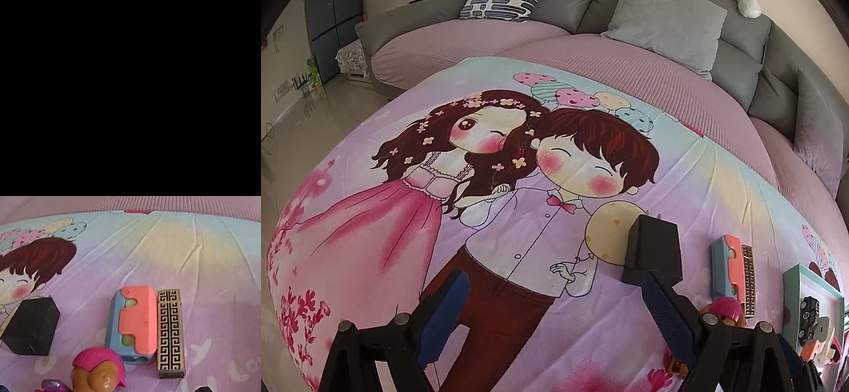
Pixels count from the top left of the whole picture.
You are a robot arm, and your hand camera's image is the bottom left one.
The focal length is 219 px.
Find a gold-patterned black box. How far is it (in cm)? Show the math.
Pixel: (170, 333)
Edge pixels: (157, 334), (182, 334)
Size in pixels = 182 - 157 = 25 px
Actual size ≈ 2.0 cm
Distance from the camera = focal length · actual size / size in pixels = 219 · 2.0 / 25 = 17.5 cm
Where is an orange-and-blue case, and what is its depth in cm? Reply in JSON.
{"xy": [136, 324], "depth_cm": 17.1}
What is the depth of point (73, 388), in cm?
14.2
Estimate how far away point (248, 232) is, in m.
0.24
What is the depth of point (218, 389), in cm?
13.6
